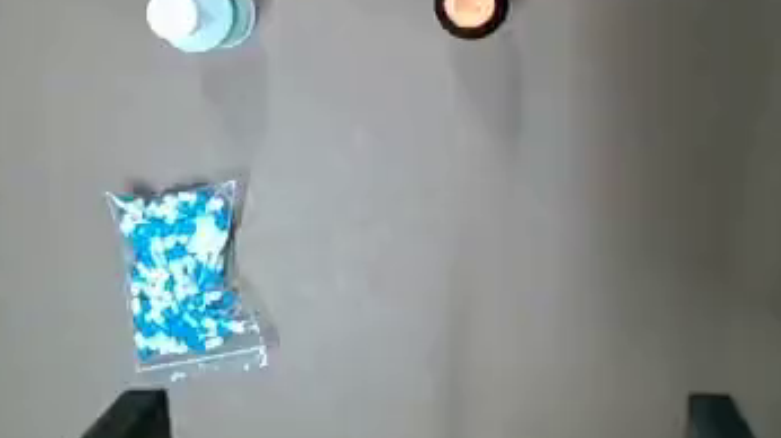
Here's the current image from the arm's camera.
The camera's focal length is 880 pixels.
How far left/right, up/down and in/out from the fingertips is the white bottle at (199, 12)?
A. 6.4 inches right; 2.7 inches up; 14.3 inches forward
B. 6.4 inches right; 2.7 inches down; 14.3 inches forward
C. 6.4 inches left; 2.7 inches down; 14.3 inches forward
D. 6.4 inches left; 2.7 inches up; 14.3 inches forward

D

how far forward along the tool axis is the brown bottle at (470, 1) relative to the finger tips
A. 3.4 inches
B. 6.8 inches
C. 1.6 inches
D. 13.9 inches

D

